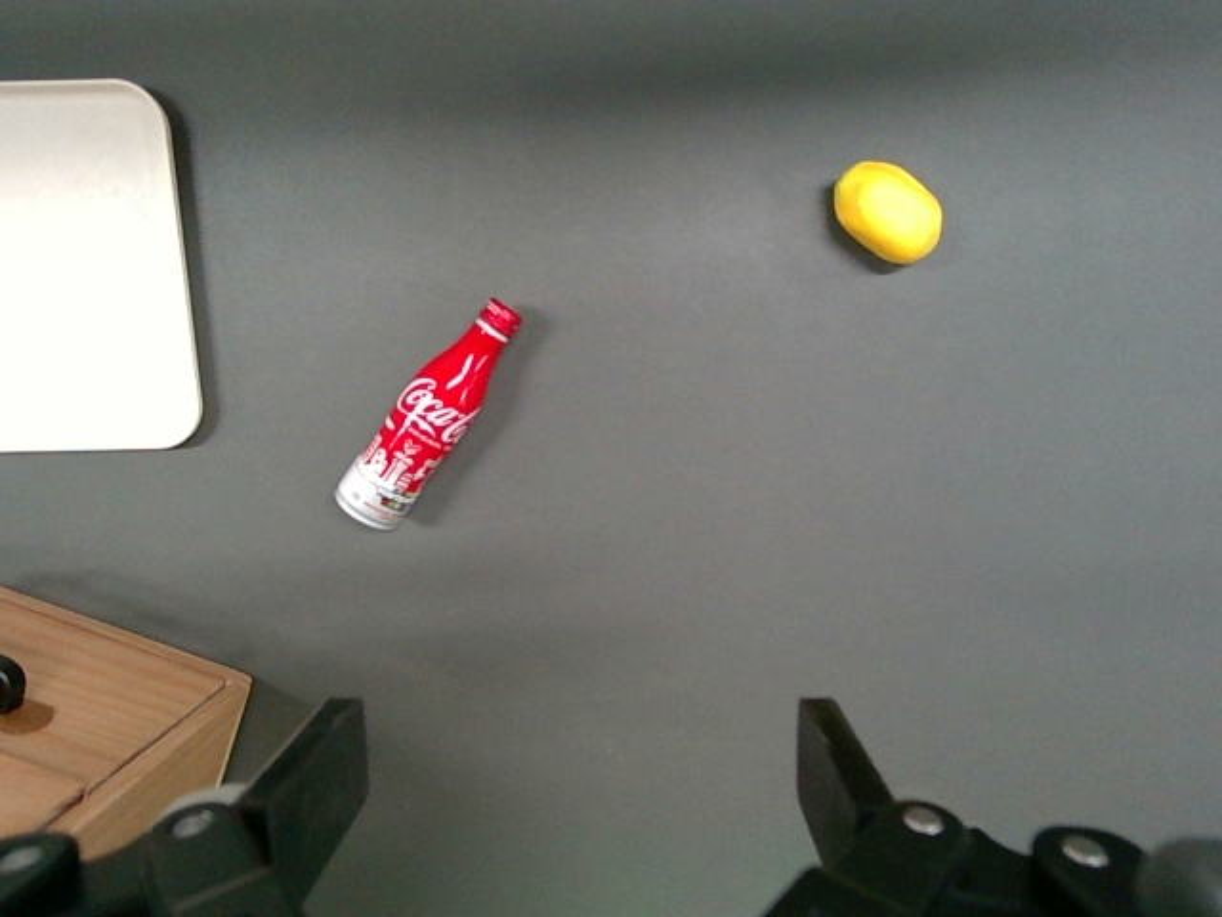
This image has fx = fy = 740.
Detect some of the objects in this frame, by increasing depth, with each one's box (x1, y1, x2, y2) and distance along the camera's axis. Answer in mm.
1. yellow lemon: [834, 160, 943, 264], 495 mm
2. wooden box: [0, 588, 250, 858], 505 mm
3. red Coca-Cola bottle: [334, 298, 521, 531], 512 mm
4. white tray: [0, 80, 202, 453], 558 mm

